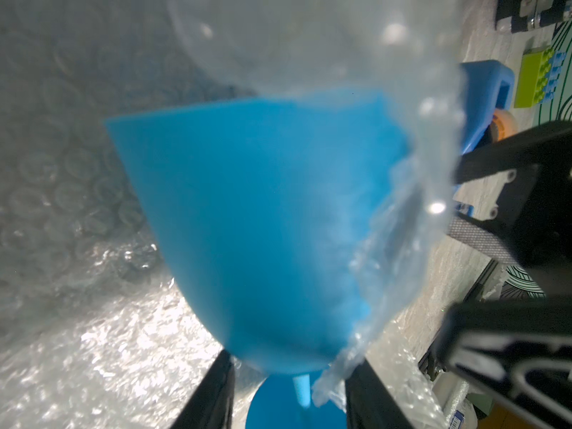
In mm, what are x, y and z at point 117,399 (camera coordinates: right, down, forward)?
(-80, 82, 112)

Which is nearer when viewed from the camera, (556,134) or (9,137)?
(9,137)

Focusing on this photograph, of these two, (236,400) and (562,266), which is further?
(236,400)

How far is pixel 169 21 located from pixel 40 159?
0.06 meters

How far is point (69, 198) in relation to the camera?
0.282 feet

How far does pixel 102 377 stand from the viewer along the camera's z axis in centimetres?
10.6

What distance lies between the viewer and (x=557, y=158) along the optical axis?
11.1 centimetres

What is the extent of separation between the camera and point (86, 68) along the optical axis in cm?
8.1

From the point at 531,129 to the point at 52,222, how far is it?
0.21 m

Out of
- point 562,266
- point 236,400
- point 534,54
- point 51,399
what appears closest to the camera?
point 51,399

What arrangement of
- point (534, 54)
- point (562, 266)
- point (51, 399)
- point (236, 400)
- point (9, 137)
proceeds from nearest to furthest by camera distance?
1. point (9, 137)
2. point (51, 399)
3. point (562, 266)
4. point (236, 400)
5. point (534, 54)

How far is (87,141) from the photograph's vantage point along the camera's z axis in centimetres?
8.5

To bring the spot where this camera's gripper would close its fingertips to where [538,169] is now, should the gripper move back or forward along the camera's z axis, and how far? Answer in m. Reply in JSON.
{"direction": "forward", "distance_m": 0.021}

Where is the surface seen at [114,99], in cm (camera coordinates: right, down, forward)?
(-6.1, -3.8, 8.7)

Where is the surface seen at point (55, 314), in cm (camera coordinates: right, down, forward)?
(-8.8, 3.6, 9.1)

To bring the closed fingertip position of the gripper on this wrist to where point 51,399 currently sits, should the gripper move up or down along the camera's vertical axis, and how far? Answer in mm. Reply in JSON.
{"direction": "down", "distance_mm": 19}

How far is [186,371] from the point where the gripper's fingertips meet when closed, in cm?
7.2

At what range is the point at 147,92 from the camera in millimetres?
91

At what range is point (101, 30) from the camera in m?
0.08

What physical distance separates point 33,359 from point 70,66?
0.331 feet

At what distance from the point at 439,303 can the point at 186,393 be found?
1.185 feet

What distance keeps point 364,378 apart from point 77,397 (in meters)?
0.12

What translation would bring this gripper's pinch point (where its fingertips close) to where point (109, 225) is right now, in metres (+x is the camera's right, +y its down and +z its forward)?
(-0.070, -0.048, 0.000)

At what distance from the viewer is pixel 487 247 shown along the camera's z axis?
13.5cm

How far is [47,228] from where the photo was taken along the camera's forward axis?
84 millimetres

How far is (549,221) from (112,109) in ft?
0.67
